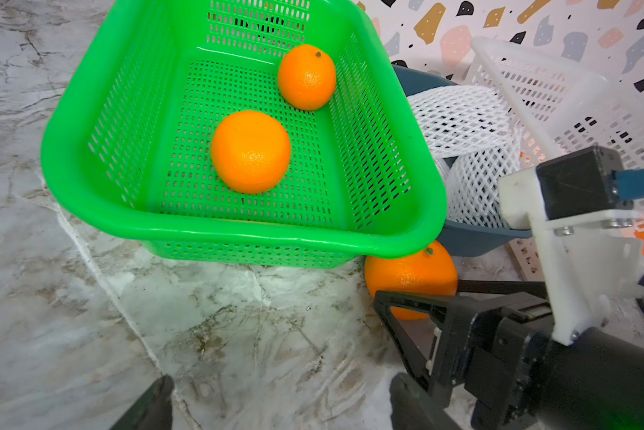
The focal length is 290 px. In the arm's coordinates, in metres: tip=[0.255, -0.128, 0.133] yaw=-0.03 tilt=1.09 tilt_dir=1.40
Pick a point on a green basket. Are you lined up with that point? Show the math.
Green basket: at (201, 28)
Spot straight below the gripper: (234, 415)
Gap right in the picture ≈ -0.081 m
Gap up in the picture ≈ 0.394 m
Picture right, in the arm's axes = (cos(yaw), sin(yaw)) = (cos(-0.03), sin(-0.03)) = (1.000, -0.030)
Picture up, in the arm's axes = (-sin(yaw), cos(yaw)) = (0.030, 1.000)
Move = gap right × picture right + gap up × picture up = -0.081 × (1.000, -0.030) + 0.394 × (0.030, 1.000) = (-0.069, 0.396) m
Goal = tip + move = (0.255, -0.128) + (-0.069, 0.396) = (0.186, 0.268) m
Distance to move = √((-0.069)² + 0.396²) = 0.402 m
Lined up (within 0.02 m)? 0.402 ≥ 0.02, so no
